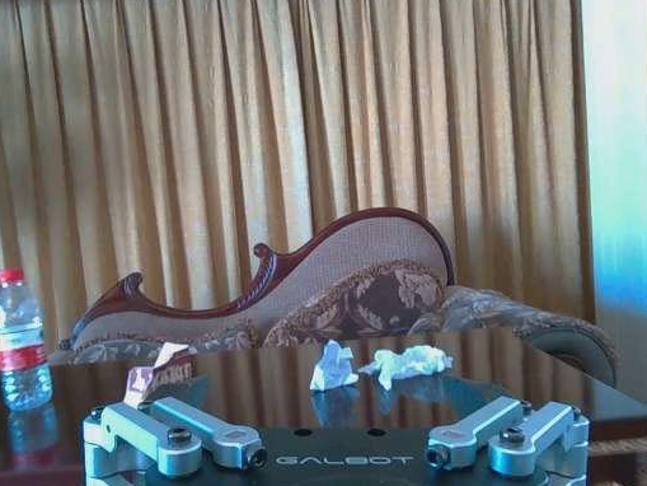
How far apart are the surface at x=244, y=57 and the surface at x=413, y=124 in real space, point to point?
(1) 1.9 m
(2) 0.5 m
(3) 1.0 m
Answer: 3
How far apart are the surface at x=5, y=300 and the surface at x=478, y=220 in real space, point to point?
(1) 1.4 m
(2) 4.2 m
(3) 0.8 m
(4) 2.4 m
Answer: 4
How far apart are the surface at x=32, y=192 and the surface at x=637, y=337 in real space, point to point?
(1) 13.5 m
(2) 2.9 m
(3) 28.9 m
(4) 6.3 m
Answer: 2
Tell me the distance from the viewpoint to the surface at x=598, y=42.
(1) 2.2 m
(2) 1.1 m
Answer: 1
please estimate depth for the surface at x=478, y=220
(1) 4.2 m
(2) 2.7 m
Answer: 2
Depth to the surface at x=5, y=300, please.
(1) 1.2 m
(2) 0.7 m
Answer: 2
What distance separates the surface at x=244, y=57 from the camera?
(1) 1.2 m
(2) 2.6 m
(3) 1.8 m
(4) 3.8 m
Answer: 2
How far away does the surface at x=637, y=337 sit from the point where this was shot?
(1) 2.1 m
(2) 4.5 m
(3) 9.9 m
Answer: 1
